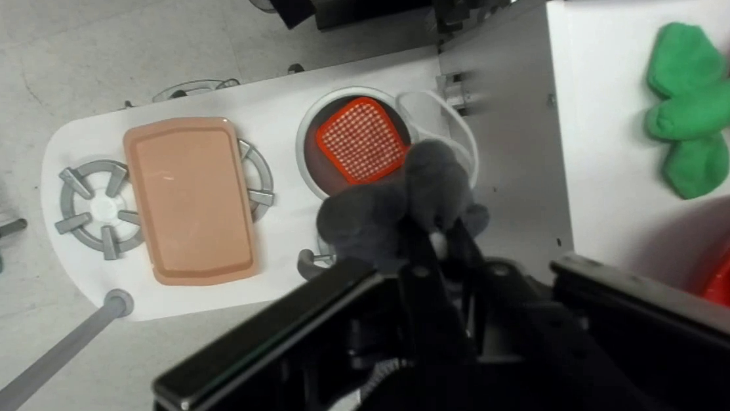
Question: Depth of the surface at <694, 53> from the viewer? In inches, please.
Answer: approximately 9.1 inches

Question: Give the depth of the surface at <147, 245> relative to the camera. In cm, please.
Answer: approximately 65.4 centimeters

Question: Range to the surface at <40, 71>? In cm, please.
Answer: approximately 109.2 centimeters

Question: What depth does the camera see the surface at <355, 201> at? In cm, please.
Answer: approximately 16.6 centimeters

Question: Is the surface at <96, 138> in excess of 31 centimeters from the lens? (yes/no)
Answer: yes

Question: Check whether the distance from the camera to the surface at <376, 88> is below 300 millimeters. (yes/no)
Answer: no

